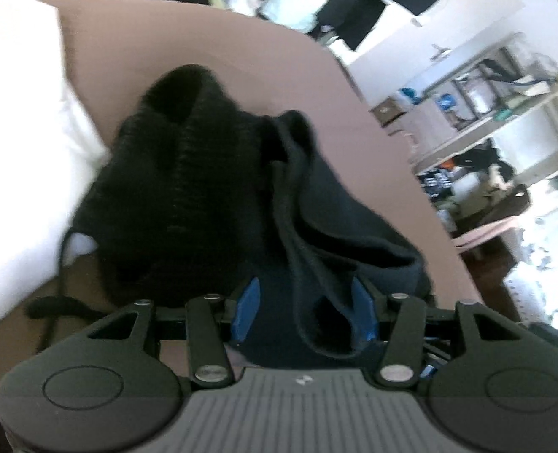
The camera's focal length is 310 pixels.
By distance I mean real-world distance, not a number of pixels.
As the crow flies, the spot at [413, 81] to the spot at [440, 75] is 0.30 m.
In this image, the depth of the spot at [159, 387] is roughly 0.06 m.
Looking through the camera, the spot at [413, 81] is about 2.68 m away.
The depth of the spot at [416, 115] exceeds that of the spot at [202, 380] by 2.68 m.
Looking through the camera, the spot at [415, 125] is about 2.78 m away.
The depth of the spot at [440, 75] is 2.54 m.
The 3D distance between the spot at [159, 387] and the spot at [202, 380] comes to 0.01 m.
